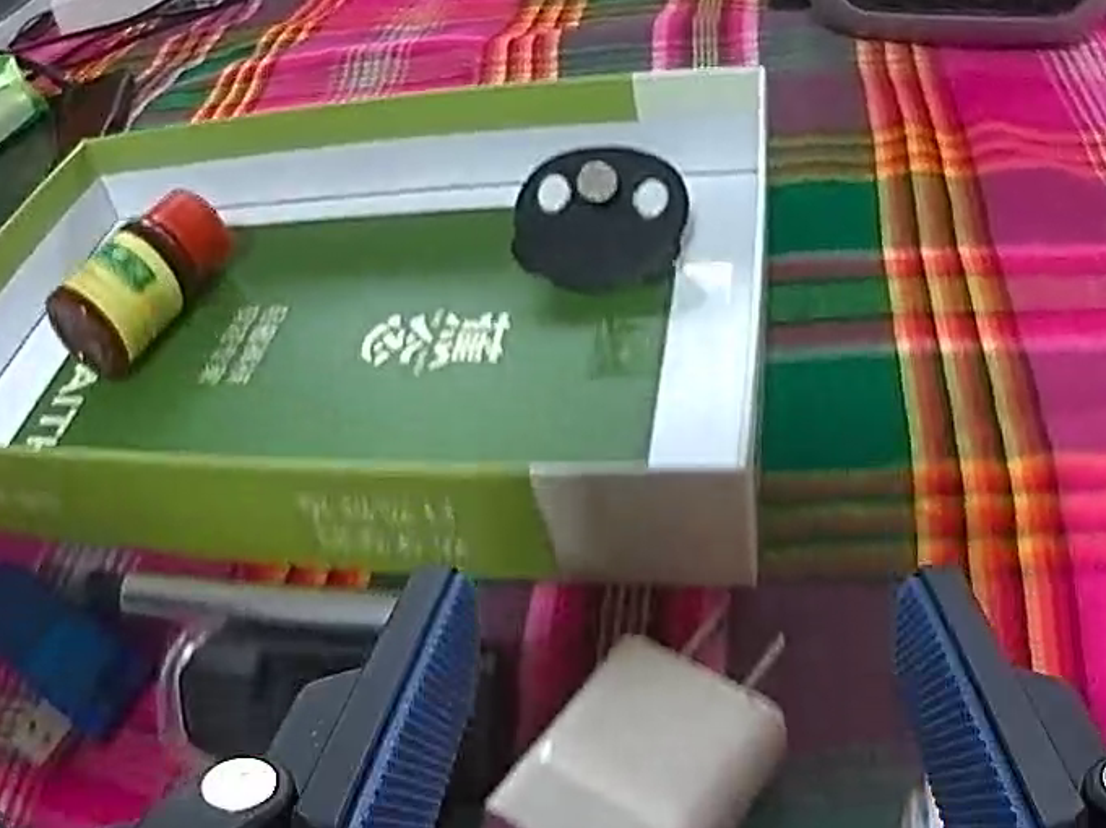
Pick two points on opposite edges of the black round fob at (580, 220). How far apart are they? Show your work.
True size ≈ 4.7 cm
Opposite edges: (512, 220), (687, 220)
Apparent size = 687 − 512 = 175 px
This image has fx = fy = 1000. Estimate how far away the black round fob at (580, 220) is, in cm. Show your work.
Distance from the camera = focal length × true size / apparent size = 1000 × 4.7 / 175 = 26.9 cm
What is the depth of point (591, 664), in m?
0.18
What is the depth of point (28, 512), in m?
0.21
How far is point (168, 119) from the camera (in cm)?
38.3
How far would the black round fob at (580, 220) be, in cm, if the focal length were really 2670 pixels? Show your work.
Distance from the camera = focal length × true size / apparent size = 2670 × 4.7 / 175 = 71.7 cm
